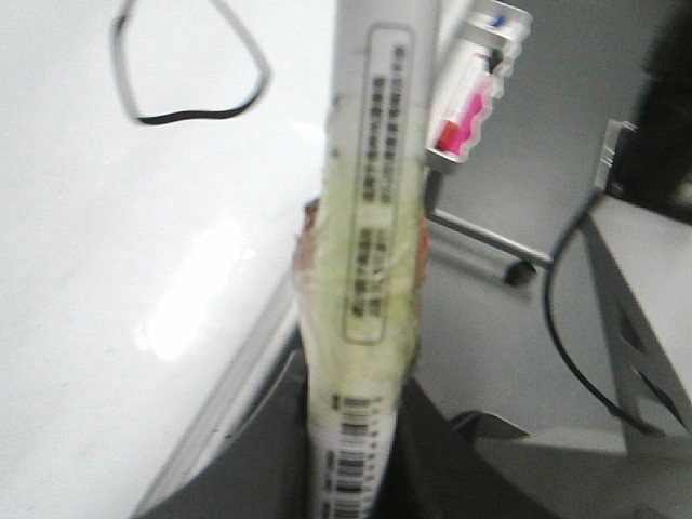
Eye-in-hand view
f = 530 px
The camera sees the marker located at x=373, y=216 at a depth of 73mm.
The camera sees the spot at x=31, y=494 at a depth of 197mm.
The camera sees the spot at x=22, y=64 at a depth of 218mm.
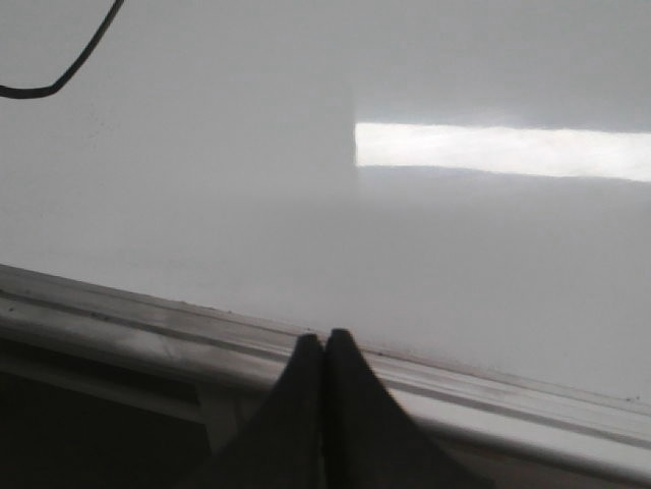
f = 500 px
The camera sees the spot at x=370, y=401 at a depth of 83mm.
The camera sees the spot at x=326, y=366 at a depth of 96mm.
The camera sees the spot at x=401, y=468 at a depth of 66mm.
